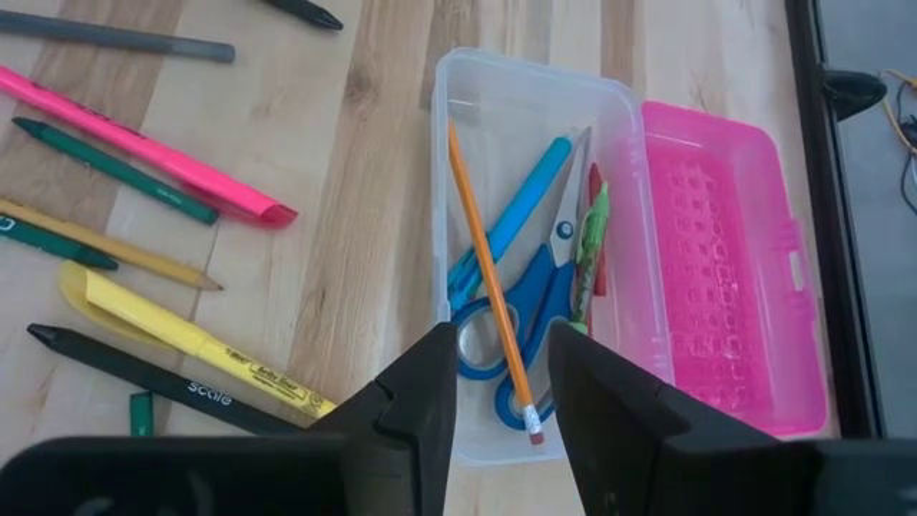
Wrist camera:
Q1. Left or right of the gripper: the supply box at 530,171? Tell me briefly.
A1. Right, that's it.

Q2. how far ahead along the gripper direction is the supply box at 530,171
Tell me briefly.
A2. 0.198 m ahead.

